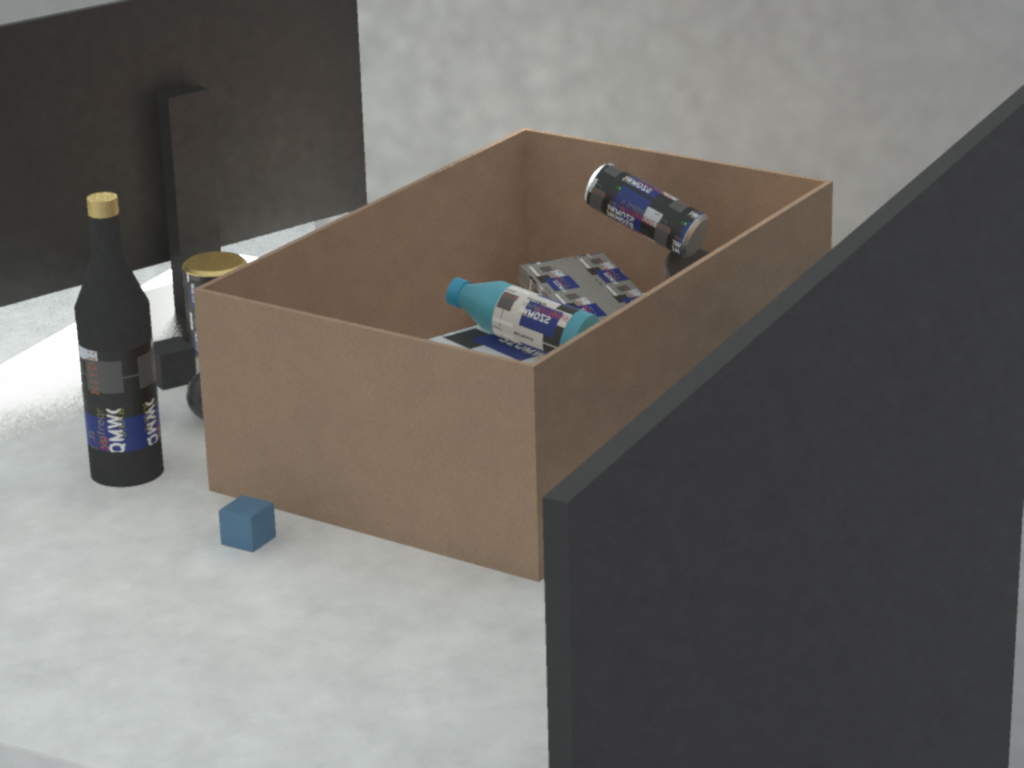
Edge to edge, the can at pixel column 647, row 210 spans 0.05 meters.
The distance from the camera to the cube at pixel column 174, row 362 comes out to 2.90 meters.
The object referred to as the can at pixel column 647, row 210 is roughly 0.14 meters long.
